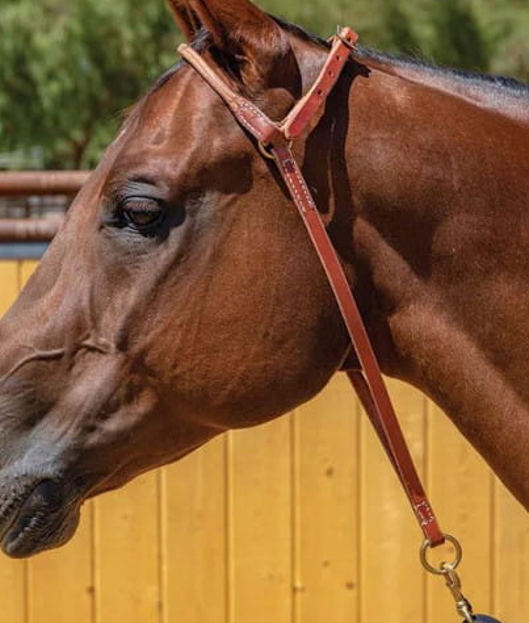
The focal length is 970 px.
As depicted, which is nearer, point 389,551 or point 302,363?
point 302,363

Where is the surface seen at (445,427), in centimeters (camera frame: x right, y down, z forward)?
(54, 35, 291)

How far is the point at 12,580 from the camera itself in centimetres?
277

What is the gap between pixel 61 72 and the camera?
18469mm

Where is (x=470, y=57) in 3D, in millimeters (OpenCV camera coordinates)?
(5376, -6624, 25213)

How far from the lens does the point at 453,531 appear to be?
2956 mm

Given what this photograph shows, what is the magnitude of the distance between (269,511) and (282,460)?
6.1 inches

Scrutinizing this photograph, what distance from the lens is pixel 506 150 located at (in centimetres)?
152

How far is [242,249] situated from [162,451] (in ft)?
1.23

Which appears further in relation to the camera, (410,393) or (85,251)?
(410,393)

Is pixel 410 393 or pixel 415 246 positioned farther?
pixel 410 393

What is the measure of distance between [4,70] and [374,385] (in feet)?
58.7

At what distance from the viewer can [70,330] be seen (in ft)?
5.04

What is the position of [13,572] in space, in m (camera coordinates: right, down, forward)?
(-0.71, 0.74, 2.77)

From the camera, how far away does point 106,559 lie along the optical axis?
2812mm

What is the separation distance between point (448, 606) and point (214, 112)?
6.53 ft

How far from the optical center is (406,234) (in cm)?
151

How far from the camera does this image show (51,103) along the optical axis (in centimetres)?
1847

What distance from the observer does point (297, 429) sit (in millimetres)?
2856

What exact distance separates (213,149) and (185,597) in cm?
173

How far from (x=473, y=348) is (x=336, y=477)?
1438 mm
